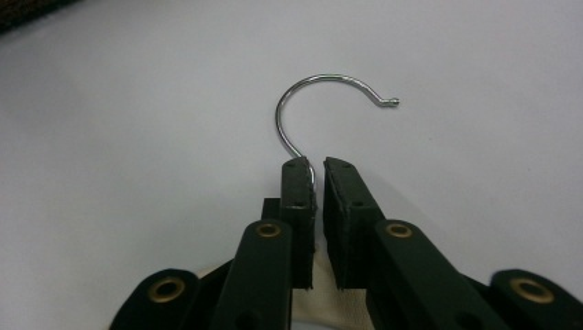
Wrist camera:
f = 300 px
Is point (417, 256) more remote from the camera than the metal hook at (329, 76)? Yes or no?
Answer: No.
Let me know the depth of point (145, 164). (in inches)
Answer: 4.6
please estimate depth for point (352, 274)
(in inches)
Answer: 2.9
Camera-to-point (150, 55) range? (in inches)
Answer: 5.6
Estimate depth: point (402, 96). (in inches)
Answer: 5.1
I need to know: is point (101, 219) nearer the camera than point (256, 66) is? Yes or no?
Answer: Yes.
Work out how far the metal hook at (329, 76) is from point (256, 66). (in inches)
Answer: 1.3
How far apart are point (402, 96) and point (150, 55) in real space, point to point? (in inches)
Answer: 4.7
